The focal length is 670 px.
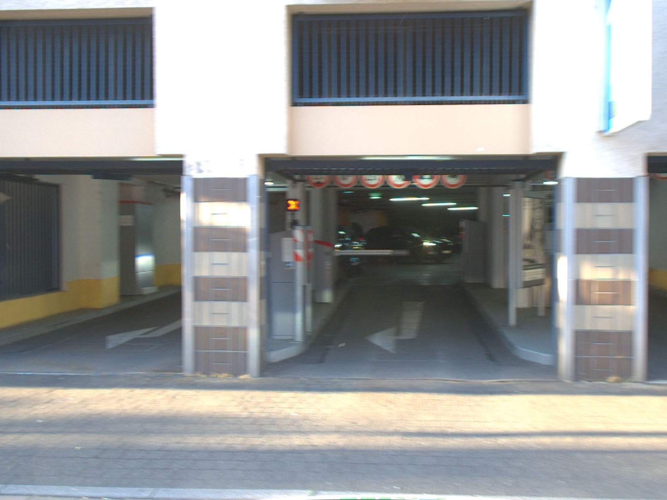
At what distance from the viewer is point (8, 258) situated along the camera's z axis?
1026cm

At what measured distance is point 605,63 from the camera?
6.66 m

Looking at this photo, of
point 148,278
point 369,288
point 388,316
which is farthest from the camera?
point 369,288

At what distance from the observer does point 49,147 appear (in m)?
7.52

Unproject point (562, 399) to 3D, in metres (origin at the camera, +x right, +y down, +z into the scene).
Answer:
(2.13, 1.33, 6.19)

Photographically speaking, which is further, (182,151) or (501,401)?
(182,151)

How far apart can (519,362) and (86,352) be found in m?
5.41

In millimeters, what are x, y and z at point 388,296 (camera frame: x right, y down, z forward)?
(1168, 930, 14257)

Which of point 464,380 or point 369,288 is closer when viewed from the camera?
point 464,380

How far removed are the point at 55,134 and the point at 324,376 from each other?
12.8ft

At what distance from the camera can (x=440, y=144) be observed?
7.10 m

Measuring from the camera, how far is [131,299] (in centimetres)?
1379

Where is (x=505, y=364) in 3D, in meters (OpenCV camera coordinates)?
(1.99, 1.27, 7.76)

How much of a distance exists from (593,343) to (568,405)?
1.05 m

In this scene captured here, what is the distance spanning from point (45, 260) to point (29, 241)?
6.96 feet

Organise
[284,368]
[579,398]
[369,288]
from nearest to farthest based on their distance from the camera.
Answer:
[579,398]
[284,368]
[369,288]

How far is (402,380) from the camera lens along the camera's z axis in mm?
6919

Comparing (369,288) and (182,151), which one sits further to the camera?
(369,288)

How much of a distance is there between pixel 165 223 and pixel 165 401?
10.6m

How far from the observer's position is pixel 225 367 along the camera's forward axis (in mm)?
7178

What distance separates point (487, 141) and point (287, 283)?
3211 mm

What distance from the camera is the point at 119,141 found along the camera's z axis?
7.45m

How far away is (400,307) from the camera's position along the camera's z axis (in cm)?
1268
